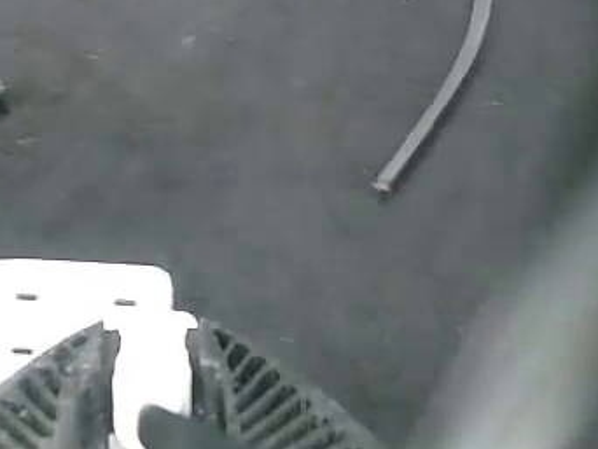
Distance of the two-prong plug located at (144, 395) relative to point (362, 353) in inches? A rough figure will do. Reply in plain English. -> ~3 in
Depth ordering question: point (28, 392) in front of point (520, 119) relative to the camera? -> yes
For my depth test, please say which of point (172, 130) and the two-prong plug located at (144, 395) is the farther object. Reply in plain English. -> Probably point (172, 130).
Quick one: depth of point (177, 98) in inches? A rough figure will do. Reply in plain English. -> Point (177, 98) sits about 8 in away.
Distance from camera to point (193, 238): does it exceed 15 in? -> no
